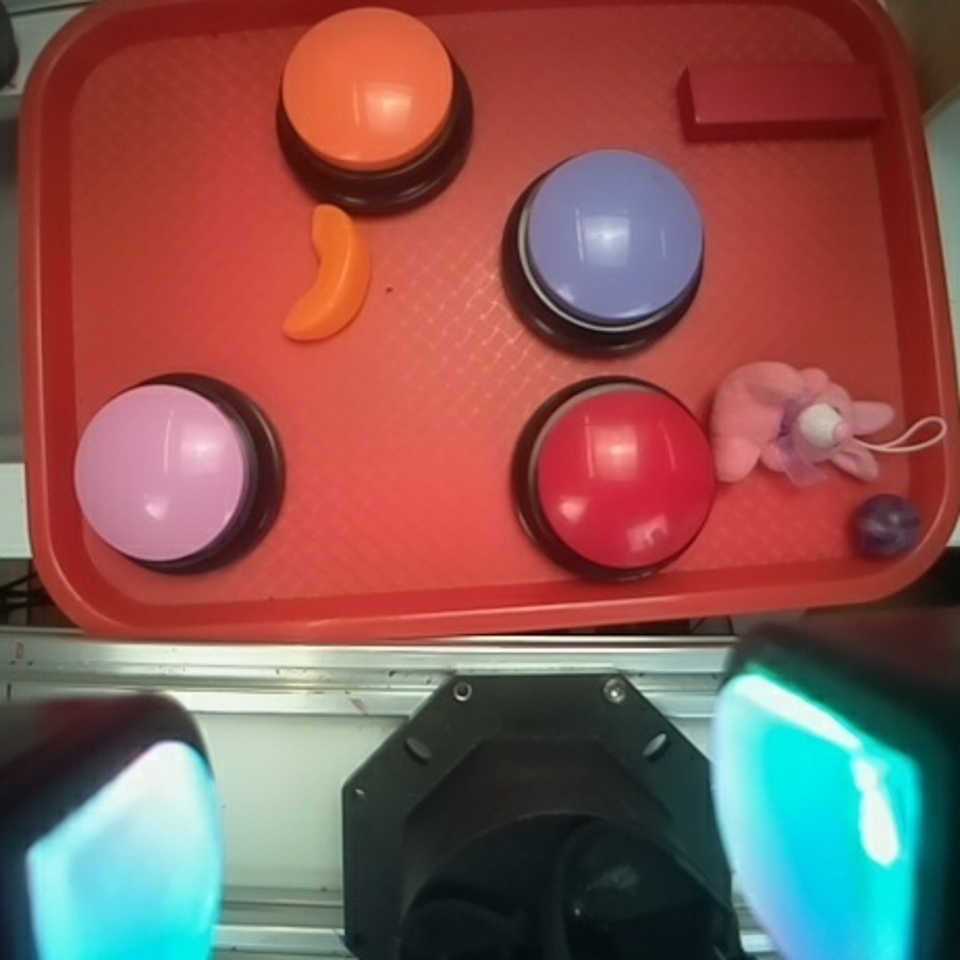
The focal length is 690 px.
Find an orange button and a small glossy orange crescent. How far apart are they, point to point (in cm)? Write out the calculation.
Orange button: pixel (372, 94), depth: about 27.1 cm
Small glossy orange crescent: pixel (331, 277), depth: about 29.2 cm
Offset in the image plane: about 7.2 cm
Depth offset = 29.2 - 27.1 = 2.1 cm
Distance = sqrt(offset in the image plane^2 + depth offset^2) = sqrt(7.2^2 + 2.1^2) = 7.5 cm
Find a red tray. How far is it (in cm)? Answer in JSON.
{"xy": [447, 543], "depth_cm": 30.5}
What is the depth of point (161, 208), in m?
0.306
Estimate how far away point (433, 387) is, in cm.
30.5
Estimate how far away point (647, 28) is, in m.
0.314
